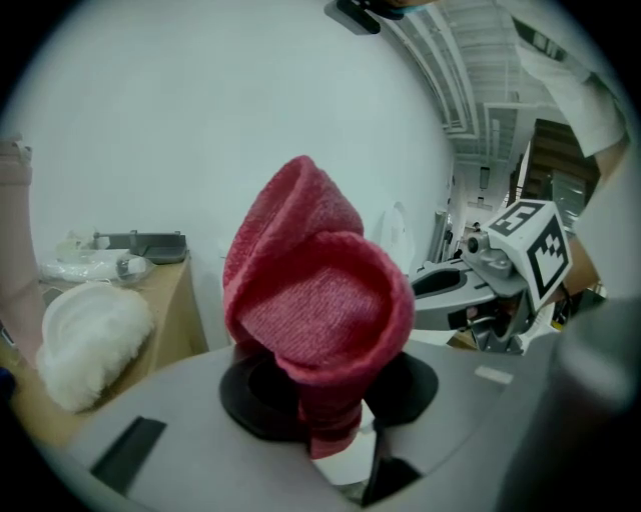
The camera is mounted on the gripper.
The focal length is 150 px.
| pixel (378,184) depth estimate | 90.8 cm |
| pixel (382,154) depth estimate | 85.9 cm |
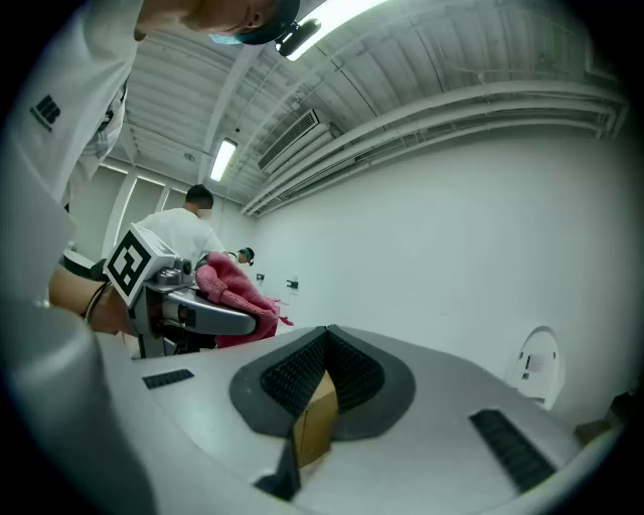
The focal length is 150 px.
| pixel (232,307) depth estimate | 14.3 cm |
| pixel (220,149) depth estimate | 156.7 cm |
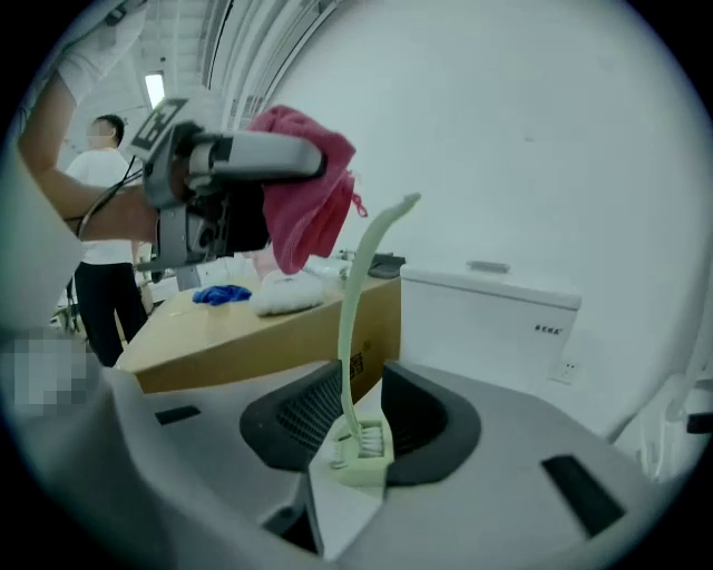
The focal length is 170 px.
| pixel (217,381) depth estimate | 24.3 cm |
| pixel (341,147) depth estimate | 10.8 cm |
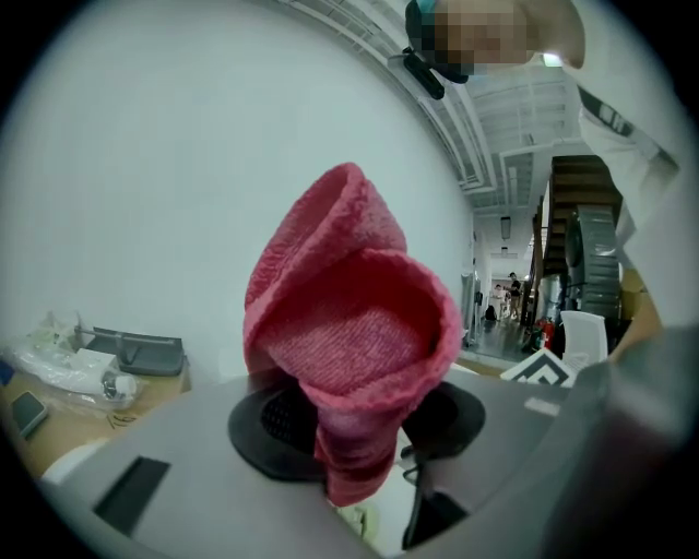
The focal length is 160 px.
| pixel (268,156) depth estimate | 45.8 cm |
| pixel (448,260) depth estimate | 158.7 cm |
